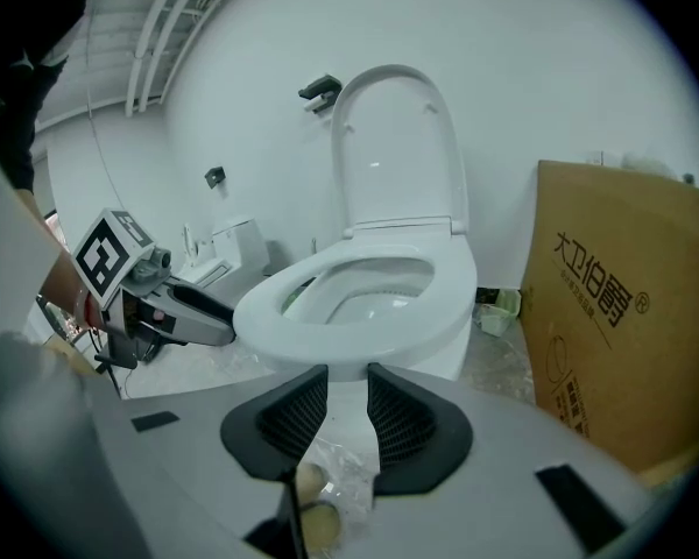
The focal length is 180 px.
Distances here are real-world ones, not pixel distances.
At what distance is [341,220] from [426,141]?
35.6cm

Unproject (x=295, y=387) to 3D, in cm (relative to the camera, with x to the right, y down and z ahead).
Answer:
(-2.5, 5.1, 7.4)

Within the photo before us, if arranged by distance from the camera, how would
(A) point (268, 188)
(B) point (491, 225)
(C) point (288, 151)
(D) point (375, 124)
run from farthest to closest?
1. (A) point (268, 188)
2. (C) point (288, 151)
3. (B) point (491, 225)
4. (D) point (375, 124)

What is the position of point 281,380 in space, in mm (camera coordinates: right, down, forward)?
(-35, 51, 79)

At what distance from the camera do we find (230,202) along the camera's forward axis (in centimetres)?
124.6

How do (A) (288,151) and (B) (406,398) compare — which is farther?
(A) (288,151)

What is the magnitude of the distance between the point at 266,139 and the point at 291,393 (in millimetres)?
1244

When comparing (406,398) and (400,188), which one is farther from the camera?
(400,188)

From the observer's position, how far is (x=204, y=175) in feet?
4.062

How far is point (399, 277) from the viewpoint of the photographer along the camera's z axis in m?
0.441

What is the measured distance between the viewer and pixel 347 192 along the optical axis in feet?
1.821

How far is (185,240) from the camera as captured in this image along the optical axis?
4.192 ft

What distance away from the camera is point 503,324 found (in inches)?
23.95

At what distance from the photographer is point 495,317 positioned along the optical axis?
62.6cm

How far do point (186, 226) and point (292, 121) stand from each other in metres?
1.370

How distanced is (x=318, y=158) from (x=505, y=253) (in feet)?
3.187

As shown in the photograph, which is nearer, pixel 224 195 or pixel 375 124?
pixel 375 124

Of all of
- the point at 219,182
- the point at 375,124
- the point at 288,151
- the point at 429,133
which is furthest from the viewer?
the point at 219,182

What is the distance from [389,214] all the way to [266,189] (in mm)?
911

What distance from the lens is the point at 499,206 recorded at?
0.547 meters

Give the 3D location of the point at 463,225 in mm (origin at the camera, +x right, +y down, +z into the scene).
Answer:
(298, -142, 407)

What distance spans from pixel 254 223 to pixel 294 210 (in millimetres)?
260

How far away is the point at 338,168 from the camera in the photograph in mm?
515
